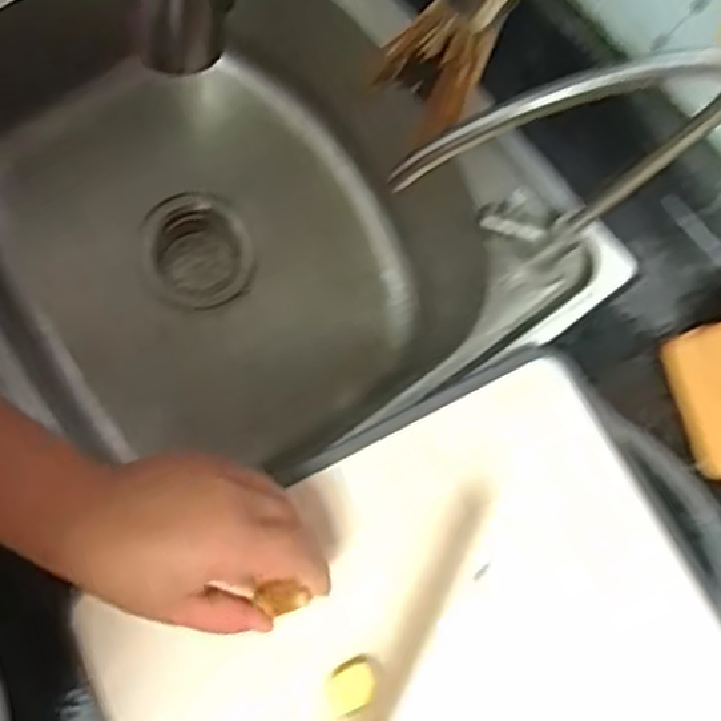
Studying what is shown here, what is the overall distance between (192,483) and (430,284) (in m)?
0.41

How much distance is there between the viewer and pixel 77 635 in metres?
0.50

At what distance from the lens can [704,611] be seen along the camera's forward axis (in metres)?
0.57

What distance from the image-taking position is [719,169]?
0.59 m

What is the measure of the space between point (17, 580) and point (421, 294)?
42.4cm

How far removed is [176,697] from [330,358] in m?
0.33

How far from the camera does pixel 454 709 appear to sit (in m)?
0.56

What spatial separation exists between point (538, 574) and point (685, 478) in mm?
107

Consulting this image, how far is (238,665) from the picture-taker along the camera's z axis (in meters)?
0.51

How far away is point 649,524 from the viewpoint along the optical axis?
22.86 inches

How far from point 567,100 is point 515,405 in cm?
28.8

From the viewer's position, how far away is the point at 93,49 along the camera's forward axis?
693 mm

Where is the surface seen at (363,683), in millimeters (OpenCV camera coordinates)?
(-5, 163, 516)

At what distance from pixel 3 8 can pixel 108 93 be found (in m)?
0.16

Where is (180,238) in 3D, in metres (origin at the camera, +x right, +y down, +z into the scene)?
(-0.179, -0.121, 0.819)

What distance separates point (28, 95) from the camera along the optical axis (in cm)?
69.2

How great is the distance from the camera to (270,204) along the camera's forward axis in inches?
31.39

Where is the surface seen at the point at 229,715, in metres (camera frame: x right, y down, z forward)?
(-0.076, 0.181, 0.507)
